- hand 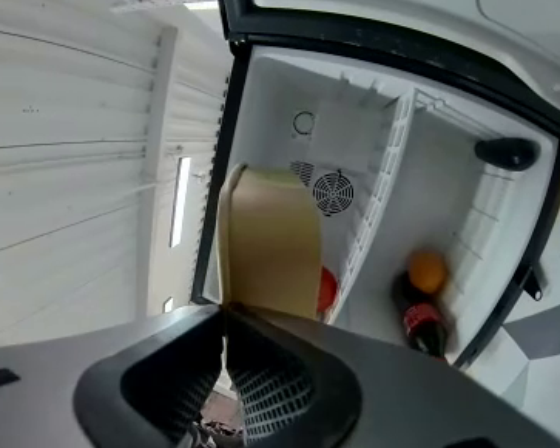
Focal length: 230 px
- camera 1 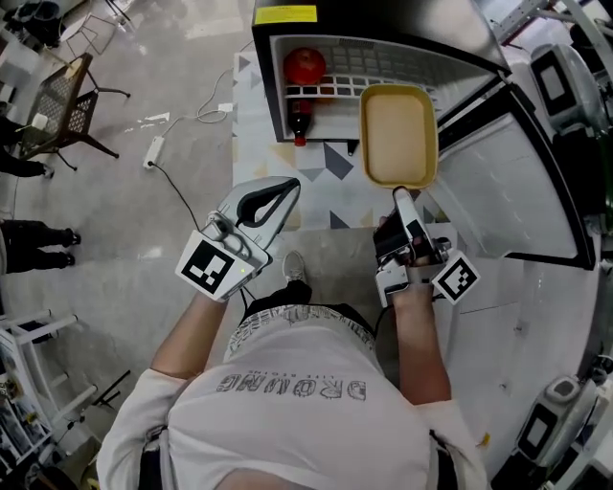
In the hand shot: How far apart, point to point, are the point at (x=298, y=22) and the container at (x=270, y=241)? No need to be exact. A straight line from the point at (x=298, y=22) to the container at (x=270, y=241) would be 0.2 metres long.
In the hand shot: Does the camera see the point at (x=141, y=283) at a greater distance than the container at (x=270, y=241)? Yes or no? Yes.
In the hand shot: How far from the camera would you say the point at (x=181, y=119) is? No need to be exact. The point at (x=181, y=119) has a depth from the camera of 2.5 metres.
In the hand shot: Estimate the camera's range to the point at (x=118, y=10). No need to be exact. In camera coordinates, the point at (x=118, y=10) has a depth of 0.5 metres.
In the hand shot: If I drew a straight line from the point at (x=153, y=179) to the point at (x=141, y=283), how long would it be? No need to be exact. The distance of the point at (x=153, y=179) from the point at (x=141, y=283) is about 1.4 metres.
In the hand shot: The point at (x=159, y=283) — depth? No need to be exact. The distance from the camera to the point at (x=159, y=283) is 3.0 metres.
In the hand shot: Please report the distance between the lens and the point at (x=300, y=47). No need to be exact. The point at (x=300, y=47) is at a depth of 0.2 metres.
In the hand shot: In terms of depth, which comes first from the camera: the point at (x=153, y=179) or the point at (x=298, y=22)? The point at (x=153, y=179) and the point at (x=298, y=22) differ in depth, and the closer of them is the point at (x=298, y=22).
